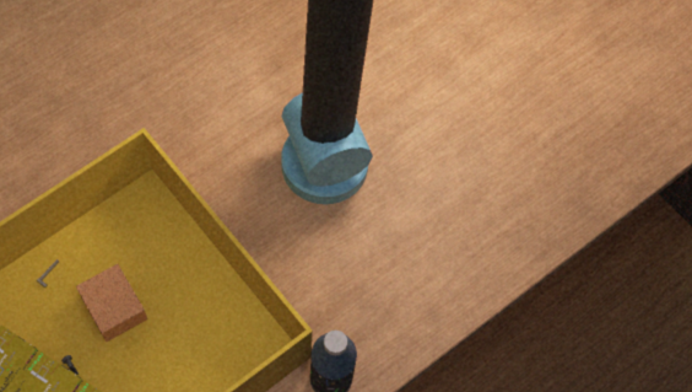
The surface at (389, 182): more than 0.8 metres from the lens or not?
Yes.
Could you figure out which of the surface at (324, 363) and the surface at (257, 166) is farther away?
That's the surface at (257, 166).
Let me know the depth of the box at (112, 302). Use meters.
The depth is 1.52 metres.
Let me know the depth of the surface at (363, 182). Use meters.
1.67 metres, roughly.
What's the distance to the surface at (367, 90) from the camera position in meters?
That's 1.75 metres.
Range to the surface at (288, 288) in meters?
Maybe 1.60 metres.
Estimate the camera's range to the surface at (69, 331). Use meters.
Depth: 1.55 metres.
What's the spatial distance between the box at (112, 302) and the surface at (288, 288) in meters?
I get 0.26 metres.
